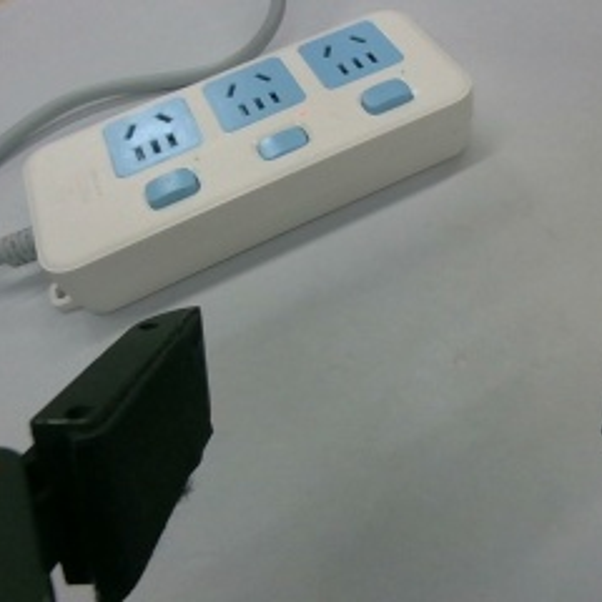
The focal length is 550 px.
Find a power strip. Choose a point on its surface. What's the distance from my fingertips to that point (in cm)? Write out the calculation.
Where the fingertips would meet: pixel (412, 337), depth ≈ 11.4 cm
Power strip: pixel (164, 189), depth ≈ 18.6 cm
Forward = object depth − fingertip depth = 18.6 − 11.4 = 7.2 cm
Right of the fingertips ≈ -7.9 cm
Down from the fingertips ≈ -4.6 cm
Total distance = √(forward² + right² + down²) = √(7.2² + (-7.9)² + (-4.6)²) = 11.6 cm
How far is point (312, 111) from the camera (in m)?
0.203
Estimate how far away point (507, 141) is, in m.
0.225
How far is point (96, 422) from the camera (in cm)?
6.6
